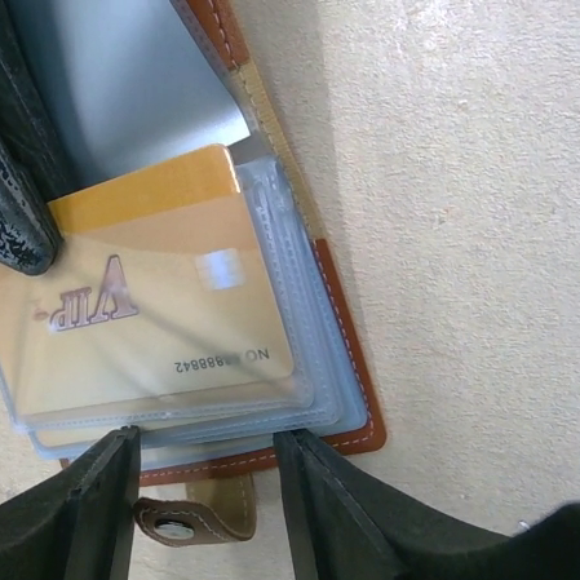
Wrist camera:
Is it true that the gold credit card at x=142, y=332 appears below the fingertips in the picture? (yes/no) no
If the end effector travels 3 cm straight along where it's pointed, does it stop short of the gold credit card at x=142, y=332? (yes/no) no
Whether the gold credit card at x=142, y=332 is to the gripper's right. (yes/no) no
